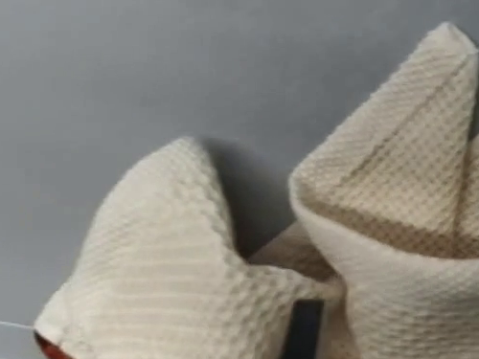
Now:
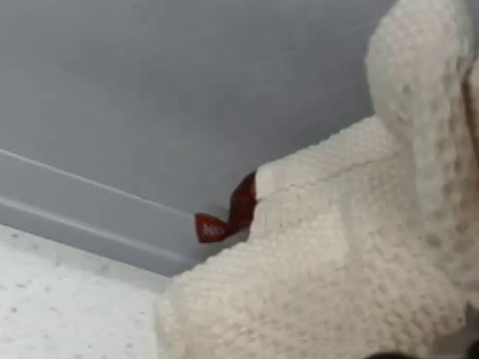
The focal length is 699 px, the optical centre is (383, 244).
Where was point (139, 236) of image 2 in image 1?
out of view
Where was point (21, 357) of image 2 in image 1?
out of view
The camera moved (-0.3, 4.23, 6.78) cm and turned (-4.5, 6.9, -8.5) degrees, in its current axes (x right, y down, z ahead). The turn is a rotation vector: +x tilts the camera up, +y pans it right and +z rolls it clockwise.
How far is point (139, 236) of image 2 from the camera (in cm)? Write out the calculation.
In image 1: out of view, so can't triangulate
Estimated depth ~ 26.2 cm
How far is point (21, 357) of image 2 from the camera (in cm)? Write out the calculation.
In image 1: out of view, so can't triangulate
Estimated depth ~ 30.9 cm
